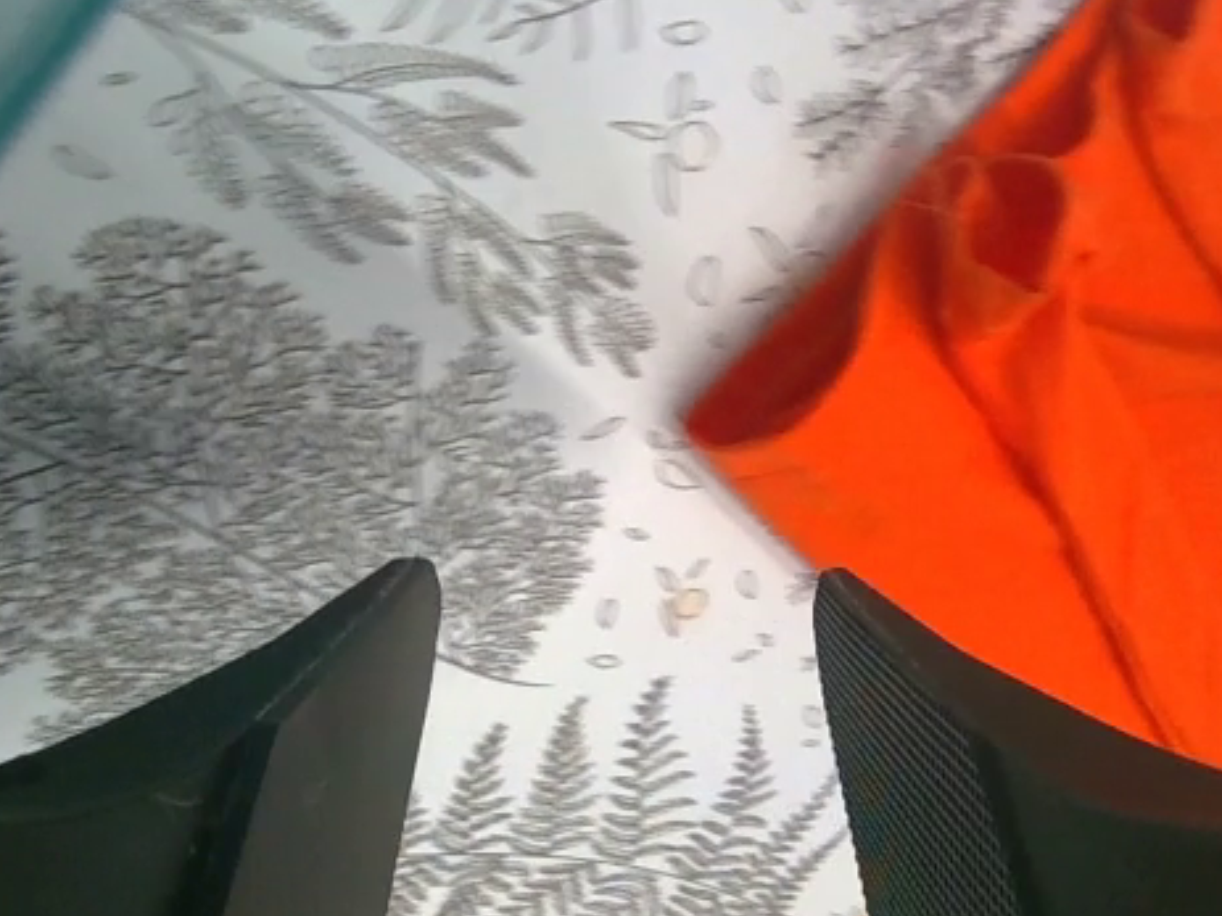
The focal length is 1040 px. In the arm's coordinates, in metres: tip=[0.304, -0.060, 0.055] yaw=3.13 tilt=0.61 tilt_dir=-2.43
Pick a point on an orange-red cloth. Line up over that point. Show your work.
Orange-red cloth: at (1130, 405)
Where the gripper would land: (508, 464)
Error right in the picture ~ 0.152 m
Error up in the picture ~ -0.017 m (measured parallel to the ground, though from here the point appears above the landing spot)
Picture right, in the arm's axes = (cos(yaw), sin(yaw)) = (cos(3.13), sin(3.13)) = (-1.000, 0.012)
Picture up, in the arm's axes = (-sin(yaw), cos(yaw)) = (-0.012, -1.000)
Move = error right * picture right + error up * picture up = 0.152 * (-1.000, 0.012) + (-0.017) * (-0.012, -1.000) = (-0.152, 0.019) m
New position = tip + move = (0.304, -0.060) + (-0.152, 0.019) = (0.152, -0.041) m
Distance to move = sqrt((-0.152)**2 + 0.019**2) = 0.153 m
Lined up before the move (within 0.02 m)? 0.153 >= 0.02, so no
